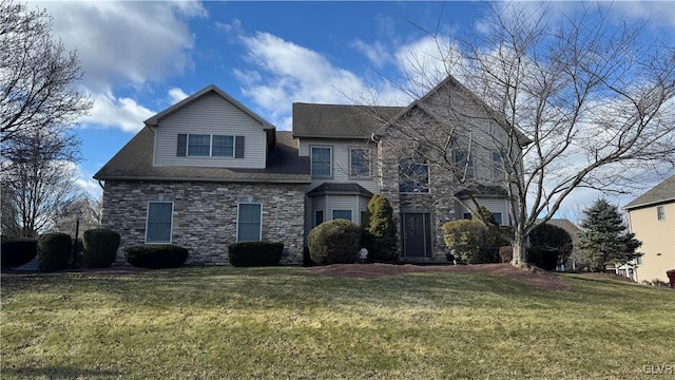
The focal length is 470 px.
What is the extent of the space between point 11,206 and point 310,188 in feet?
69.2

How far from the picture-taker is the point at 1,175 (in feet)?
49.3

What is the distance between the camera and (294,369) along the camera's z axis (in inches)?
258

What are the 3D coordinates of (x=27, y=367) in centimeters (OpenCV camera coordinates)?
(-453, 260, 682)

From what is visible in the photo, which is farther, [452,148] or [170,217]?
[170,217]

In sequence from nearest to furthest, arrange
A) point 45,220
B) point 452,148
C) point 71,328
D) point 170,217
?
1. point 71,328
2. point 452,148
3. point 170,217
4. point 45,220

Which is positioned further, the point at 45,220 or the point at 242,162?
the point at 45,220

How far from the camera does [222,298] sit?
1018 centimetres

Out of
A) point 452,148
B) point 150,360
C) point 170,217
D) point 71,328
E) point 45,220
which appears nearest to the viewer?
point 150,360

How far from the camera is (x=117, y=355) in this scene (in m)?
7.13

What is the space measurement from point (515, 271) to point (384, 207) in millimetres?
5761

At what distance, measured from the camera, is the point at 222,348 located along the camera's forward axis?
23.9ft

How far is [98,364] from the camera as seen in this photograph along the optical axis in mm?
6820

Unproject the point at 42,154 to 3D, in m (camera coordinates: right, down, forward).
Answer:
(-9.38, -1.12, 14.82)

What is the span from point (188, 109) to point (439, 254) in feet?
38.6

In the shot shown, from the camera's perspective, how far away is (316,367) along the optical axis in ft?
21.7

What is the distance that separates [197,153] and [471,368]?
47.5 feet

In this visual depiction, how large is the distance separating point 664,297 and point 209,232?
14.4 m

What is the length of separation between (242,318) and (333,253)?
7.15 m

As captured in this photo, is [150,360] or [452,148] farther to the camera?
[452,148]

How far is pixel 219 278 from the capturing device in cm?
1246

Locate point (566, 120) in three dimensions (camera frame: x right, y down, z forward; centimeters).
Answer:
(609, -183, 1236)

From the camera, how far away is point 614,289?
1266 cm
